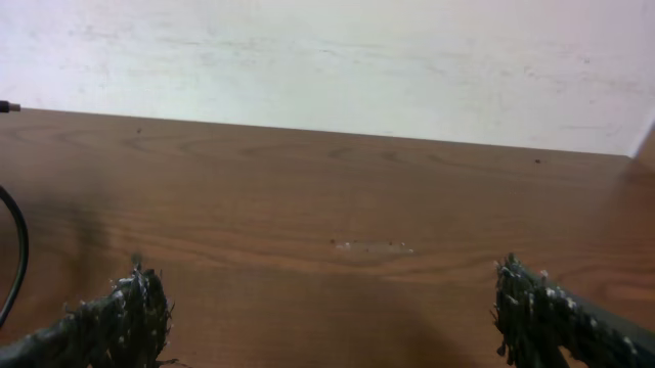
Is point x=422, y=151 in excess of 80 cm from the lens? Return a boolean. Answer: false
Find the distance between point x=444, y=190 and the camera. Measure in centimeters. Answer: The camera is 45.2 cm from point x=444, y=190.
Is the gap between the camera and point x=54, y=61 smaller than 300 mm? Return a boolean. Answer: false
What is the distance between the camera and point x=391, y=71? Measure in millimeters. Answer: The camera is 555 mm from point x=391, y=71.
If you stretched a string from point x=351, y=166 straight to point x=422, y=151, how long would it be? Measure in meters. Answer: Roughly 0.133 m in a straight line.
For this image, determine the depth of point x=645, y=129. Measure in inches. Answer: Somewhere near 23.3 in.
